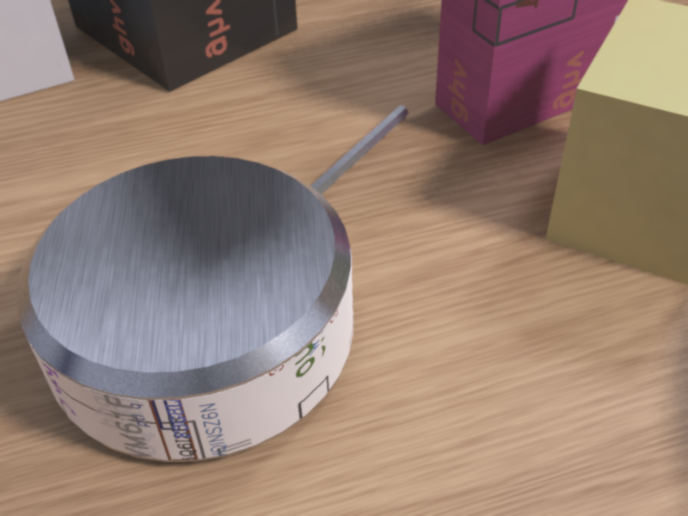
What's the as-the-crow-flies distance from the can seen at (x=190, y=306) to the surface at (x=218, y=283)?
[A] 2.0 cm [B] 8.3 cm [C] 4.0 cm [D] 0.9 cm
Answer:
[D] 0.9 cm
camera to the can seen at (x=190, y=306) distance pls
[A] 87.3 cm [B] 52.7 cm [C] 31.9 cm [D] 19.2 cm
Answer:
[D] 19.2 cm
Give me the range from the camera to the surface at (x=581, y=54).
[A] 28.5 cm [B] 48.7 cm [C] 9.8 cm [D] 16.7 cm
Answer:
[A] 28.5 cm
